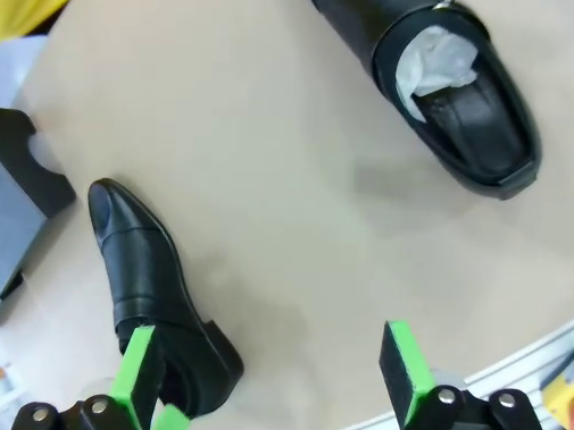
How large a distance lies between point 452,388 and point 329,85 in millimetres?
281

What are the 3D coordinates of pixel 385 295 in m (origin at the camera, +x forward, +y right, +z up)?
(0.357, 0.088, -0.072)

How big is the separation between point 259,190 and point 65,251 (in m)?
0.315

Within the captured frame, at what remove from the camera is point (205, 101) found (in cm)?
37.7

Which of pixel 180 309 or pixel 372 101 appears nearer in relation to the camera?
pixel 372 101

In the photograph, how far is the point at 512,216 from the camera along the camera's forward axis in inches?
11.85

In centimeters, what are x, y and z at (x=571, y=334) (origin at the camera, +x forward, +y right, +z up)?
(41.4, 35.7, -14.7)

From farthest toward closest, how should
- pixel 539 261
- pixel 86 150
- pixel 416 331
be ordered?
pixel 86 150, pixel 416 331, pixel 539 261

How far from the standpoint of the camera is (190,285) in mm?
435

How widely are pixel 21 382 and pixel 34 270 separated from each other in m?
2.345

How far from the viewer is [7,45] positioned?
177.0 cm

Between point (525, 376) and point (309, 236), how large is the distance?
0.358 metres

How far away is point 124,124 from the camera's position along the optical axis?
0.420 m

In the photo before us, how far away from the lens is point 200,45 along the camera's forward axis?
36.5 centimetres

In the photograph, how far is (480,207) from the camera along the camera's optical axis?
309 millimetres

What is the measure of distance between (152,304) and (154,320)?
0.053 ft

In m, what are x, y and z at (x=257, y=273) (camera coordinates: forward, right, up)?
(0.400, -0.029, -0.058)

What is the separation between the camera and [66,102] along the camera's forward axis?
1.466ft

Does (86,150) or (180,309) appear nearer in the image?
(180,309)

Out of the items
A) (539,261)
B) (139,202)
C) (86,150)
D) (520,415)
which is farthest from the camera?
(86,150)

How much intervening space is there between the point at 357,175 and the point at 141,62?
251 millimetres

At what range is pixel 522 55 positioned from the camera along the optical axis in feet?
0.881

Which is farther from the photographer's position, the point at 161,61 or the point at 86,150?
the point at 86,150
